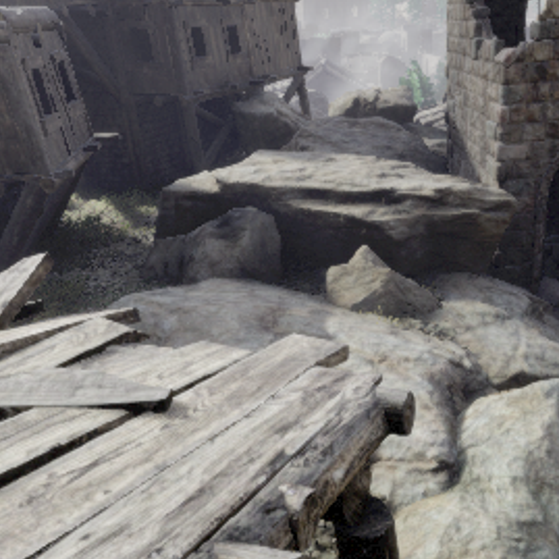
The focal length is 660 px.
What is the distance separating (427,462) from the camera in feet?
25.1

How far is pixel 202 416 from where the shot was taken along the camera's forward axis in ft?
12.0

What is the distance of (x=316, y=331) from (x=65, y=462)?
310 inches

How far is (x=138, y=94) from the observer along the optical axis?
78.5ft

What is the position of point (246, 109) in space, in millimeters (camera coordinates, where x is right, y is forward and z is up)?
(-997, 24262, 5768)

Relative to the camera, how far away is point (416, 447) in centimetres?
782

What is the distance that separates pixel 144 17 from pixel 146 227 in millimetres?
7467

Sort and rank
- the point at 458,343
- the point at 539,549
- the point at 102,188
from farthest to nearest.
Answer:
the point at 102,188 → the point at 458,343 → the point at 539,549

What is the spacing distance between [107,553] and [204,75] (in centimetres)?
2308

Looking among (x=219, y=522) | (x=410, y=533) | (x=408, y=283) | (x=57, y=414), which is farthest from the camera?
(x=408, y=283)

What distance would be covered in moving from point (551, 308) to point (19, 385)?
13800 millimetres

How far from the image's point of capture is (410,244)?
14.4 metres

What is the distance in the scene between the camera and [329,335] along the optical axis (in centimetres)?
1067

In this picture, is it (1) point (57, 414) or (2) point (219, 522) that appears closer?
(2) point (219, 522)

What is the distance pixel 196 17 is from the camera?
77.7ft

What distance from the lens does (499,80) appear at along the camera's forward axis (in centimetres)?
1497

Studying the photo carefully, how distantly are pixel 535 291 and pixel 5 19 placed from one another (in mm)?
12824

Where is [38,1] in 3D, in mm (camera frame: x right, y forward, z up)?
(-6928, 21587, 8020)

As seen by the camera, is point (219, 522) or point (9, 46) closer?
point (219, 522)

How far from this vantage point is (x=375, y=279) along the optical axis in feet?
42.1

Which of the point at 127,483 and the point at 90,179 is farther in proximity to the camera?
the point at 90,179

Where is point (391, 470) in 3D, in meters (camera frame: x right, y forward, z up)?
(1.39, 7.78, -2.35)

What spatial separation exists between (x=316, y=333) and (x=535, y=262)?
793 centimetres
